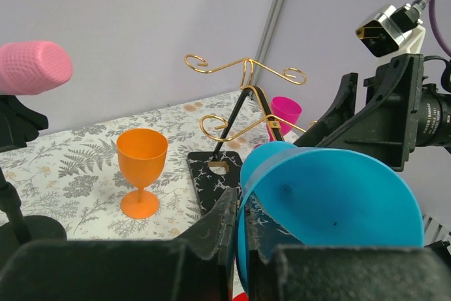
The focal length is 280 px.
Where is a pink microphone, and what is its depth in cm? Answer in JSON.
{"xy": [25, 68], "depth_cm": 22.5}
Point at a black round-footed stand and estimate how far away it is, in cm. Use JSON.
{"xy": [33, 228], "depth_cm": 47.0}
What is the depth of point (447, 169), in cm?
74.9
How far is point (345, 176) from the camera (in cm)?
14.5
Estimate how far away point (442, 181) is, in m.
0.767
